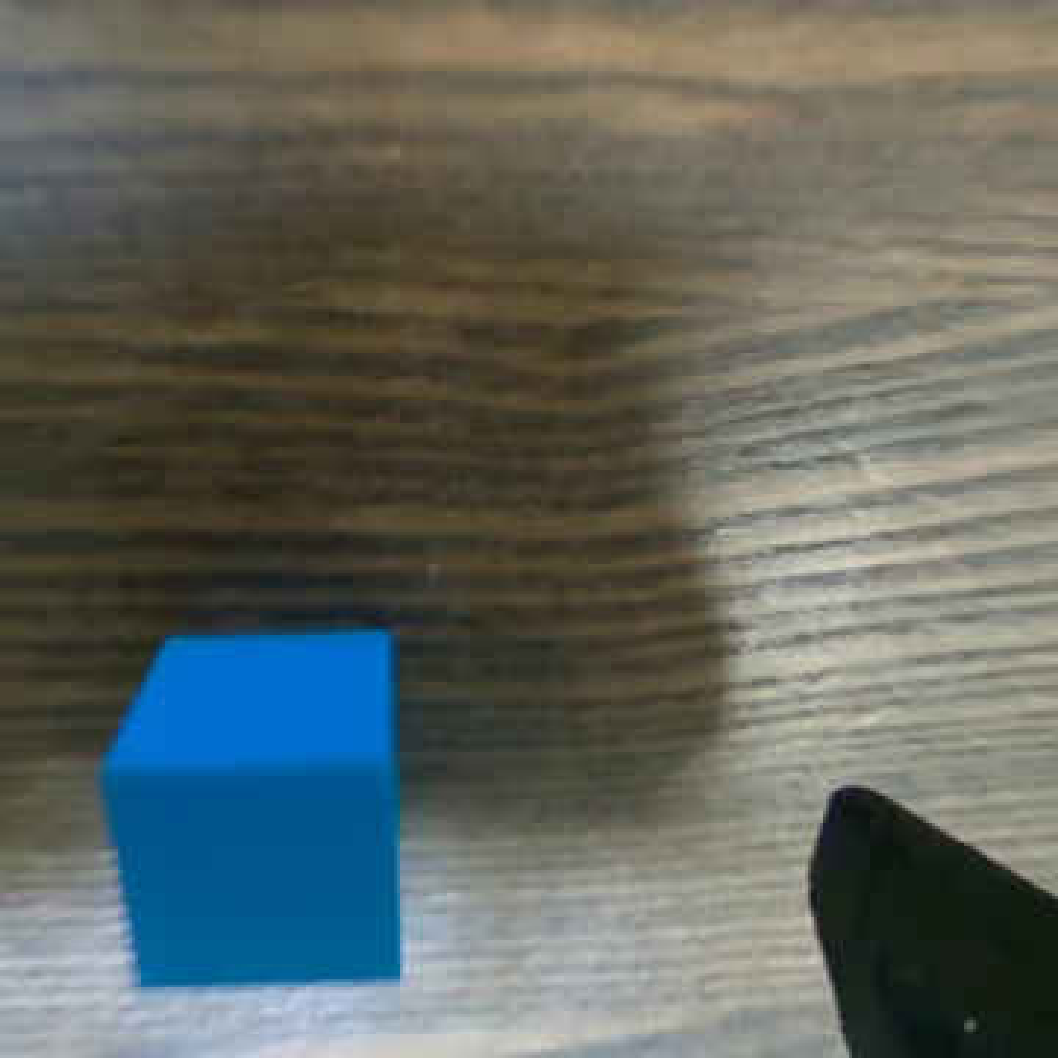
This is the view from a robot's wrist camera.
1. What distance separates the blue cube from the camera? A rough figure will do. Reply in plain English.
That's 8 centimeters.
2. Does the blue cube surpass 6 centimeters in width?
no
